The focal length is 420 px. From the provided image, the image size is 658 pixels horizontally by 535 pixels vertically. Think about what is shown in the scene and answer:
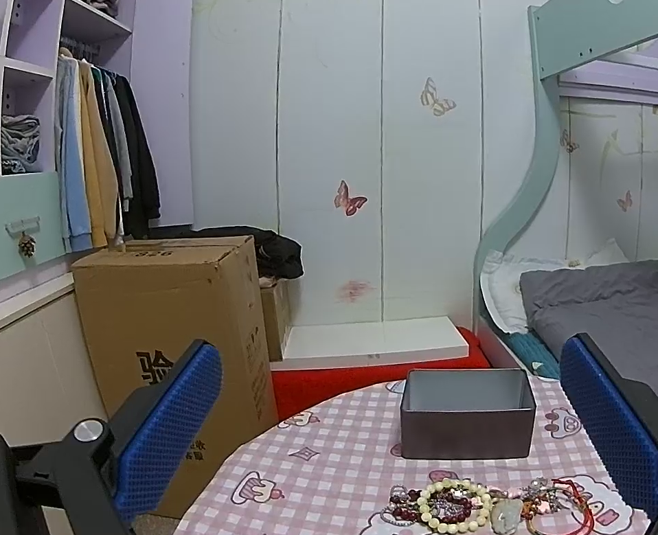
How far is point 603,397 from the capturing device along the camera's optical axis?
0.079 metres

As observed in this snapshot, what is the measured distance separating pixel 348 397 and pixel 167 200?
3.981ft

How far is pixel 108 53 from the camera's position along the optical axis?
1.368 metres

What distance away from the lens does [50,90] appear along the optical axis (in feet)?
3.128

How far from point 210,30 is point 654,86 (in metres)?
1.918

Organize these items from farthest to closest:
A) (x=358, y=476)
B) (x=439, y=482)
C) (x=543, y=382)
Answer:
(x=543, y=382), (x=358, y=476), (x=439, y=482)

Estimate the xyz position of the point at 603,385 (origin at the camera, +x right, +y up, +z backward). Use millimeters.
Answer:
(61, -29, -79)

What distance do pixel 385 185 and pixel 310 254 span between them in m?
0.385

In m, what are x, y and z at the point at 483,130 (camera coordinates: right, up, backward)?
(0.579, 0.516, -1.480)

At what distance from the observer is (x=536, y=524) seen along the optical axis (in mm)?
297

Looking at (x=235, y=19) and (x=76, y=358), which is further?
(x=235, y=19)

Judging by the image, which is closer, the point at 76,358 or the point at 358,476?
the point at 358,476

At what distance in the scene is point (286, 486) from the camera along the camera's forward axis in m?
0.395

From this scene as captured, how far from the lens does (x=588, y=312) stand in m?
1.164

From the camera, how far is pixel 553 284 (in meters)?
1.315

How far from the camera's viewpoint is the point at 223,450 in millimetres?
1024

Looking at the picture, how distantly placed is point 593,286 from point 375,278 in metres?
0.816

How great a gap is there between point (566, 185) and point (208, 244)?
4.470ft

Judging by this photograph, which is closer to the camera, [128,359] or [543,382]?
[543,382]

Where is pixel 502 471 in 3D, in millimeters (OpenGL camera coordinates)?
(169, -217, -379)

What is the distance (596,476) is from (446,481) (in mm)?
156

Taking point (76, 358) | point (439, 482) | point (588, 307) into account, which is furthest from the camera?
point (588, 307)

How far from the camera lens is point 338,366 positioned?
1.390 m
